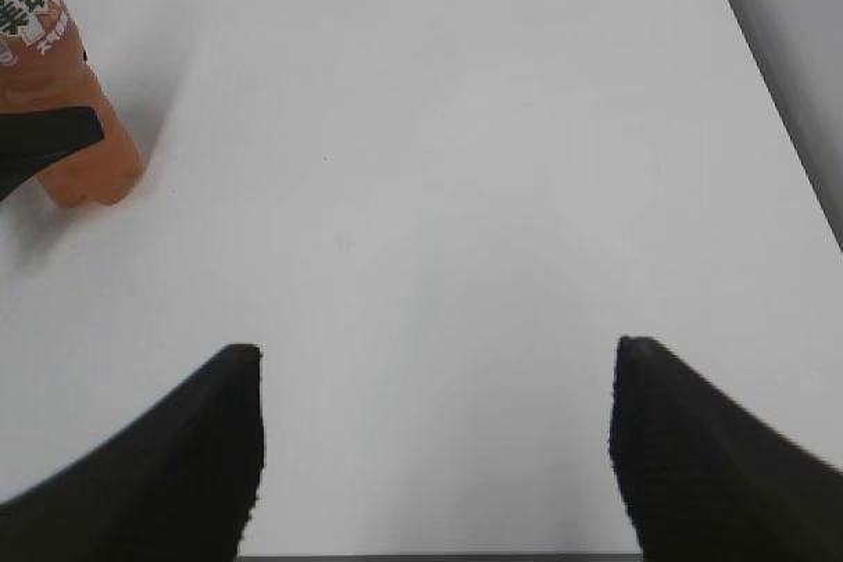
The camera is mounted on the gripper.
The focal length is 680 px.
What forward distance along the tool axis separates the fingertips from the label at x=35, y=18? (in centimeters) 27.7 cm.
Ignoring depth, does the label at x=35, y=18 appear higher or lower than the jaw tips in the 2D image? Higher.
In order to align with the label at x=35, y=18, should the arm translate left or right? Left.
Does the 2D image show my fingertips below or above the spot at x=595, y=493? Above.
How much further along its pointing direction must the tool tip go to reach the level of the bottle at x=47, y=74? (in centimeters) 28.7 cm.
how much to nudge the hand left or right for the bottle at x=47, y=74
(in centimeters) Left: 20.9 cm.
